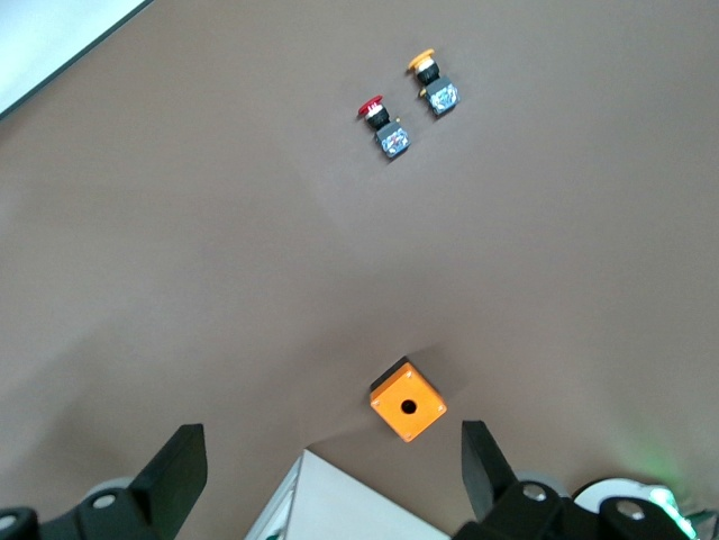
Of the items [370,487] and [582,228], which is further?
[370,487]

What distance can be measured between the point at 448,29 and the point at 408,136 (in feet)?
0.49

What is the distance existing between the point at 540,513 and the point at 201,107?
62.6 centimetres

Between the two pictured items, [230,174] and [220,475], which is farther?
[220,475]

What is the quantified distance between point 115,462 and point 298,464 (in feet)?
0.94

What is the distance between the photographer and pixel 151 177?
23.88 inches

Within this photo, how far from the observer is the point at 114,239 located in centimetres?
61.8

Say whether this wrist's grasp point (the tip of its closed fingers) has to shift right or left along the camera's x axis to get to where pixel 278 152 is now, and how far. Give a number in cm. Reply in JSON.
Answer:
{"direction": "left", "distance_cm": 10.5}

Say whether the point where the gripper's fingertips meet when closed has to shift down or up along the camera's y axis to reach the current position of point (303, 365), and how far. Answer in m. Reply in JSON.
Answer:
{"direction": "down", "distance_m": 0.078}

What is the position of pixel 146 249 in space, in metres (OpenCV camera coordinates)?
(-0.309, -0.033, 0.620)

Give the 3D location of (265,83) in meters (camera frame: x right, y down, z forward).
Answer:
(-0.131, -0.255, 0.588)

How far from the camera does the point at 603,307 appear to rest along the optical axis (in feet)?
2.06

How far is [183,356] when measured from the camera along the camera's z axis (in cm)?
64.2

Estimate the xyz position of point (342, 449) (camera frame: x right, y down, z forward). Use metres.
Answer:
(-0.031, 0.271, 0.662)

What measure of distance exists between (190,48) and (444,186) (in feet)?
1.28

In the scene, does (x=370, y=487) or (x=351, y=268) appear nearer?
(x=351, y=268)

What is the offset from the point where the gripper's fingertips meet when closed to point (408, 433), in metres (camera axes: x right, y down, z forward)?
(0.074, 0.160, 0.427)

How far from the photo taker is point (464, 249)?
61.7 cm

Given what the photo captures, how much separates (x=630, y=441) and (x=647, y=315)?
19.7cm

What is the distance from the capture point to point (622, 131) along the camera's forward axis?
1.944ft

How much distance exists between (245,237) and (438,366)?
1.104ft

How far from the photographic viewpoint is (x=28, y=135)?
59.9 centimetres

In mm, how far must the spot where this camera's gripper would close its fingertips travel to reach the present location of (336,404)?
508

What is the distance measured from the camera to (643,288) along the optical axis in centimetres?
62.3

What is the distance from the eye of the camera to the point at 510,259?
619mm
